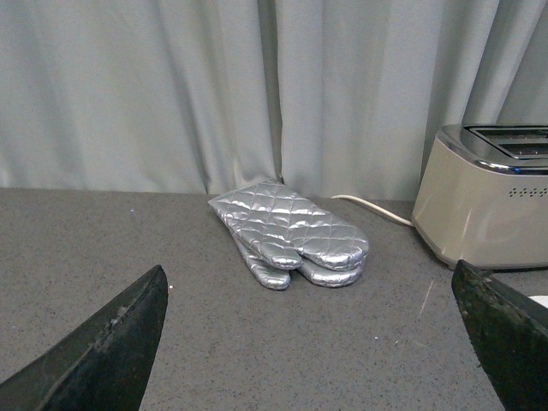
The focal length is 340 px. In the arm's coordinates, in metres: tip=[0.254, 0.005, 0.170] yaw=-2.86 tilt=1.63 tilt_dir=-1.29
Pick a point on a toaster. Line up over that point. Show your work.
Toaster: pixel (480, 211)
Going straight down, the gripper lands: below the picture
Offset right in the picture ~ 0.272 m
Offset up in the picture ~ 0.320 m
Picture right, in the arm's axes = (cos(yaw), sin(yaw)) = (cos(-2.86), sin(-2.86)) = (-0.961, -0.278)
Picture up, in the arm's axes = (-sin(yaw), cos(yaw)) = (0.278, -0.961)
Move = offset right * picture right + offset up * picture up = 0.272 * (-0.961, -0.278) + 0.320 * (0.278, -0.961) = (-0.172, -0.383) m
Goal = tip + move = (0.254, 0.005) + (-0.172, -0.383) = (0.082, -0.378) m
Length of the move = sqrt((-0.172)**2 + (-0.383)**2) = 0.420 m
Lined up already (within 0.02 m)? 0.420 >= 0.02, so no
